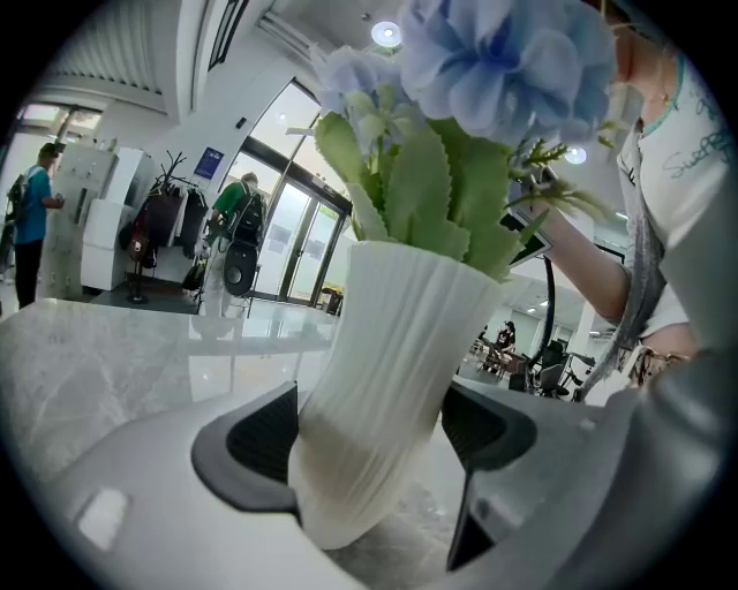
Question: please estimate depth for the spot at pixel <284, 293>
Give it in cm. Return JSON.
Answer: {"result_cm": 340.8}

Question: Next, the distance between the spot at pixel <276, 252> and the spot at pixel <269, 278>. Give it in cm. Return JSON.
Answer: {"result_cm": 51.2}

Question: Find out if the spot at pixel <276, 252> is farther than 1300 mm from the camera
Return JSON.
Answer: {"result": true}

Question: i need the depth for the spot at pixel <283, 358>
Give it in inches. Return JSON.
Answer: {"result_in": 14.5}

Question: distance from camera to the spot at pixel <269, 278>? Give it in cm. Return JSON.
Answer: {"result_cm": 311.3}

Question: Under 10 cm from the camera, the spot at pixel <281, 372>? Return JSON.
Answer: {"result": false}

